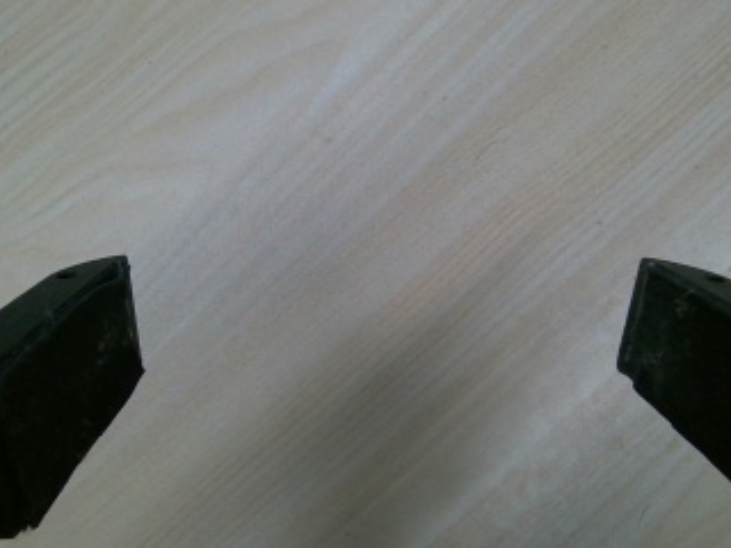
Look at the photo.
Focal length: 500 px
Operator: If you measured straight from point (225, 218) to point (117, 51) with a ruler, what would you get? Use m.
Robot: 0.07
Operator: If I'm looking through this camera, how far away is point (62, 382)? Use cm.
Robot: 7
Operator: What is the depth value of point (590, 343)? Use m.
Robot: 0.15
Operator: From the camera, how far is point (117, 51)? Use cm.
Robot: 16
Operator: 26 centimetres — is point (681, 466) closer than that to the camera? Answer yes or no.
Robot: yes
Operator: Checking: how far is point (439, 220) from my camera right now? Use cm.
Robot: 15
